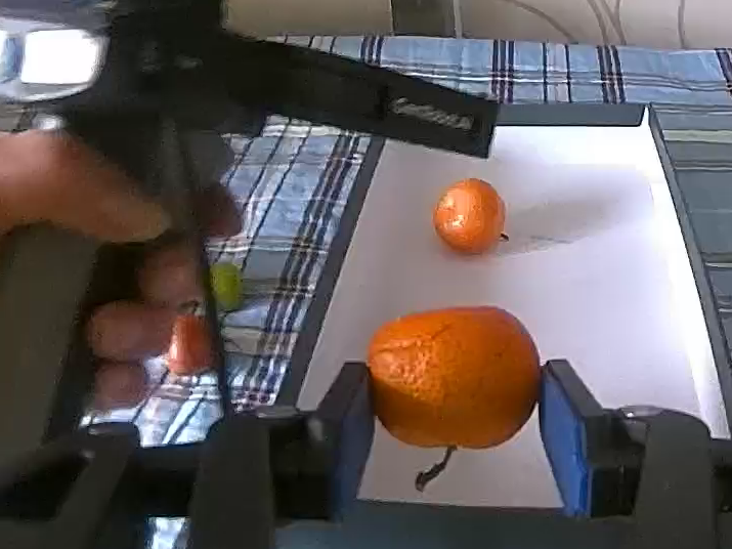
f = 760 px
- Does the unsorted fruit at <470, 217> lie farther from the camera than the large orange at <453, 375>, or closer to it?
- Farther
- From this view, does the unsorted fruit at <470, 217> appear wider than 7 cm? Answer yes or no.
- No
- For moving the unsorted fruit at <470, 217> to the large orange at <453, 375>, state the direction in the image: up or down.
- Down
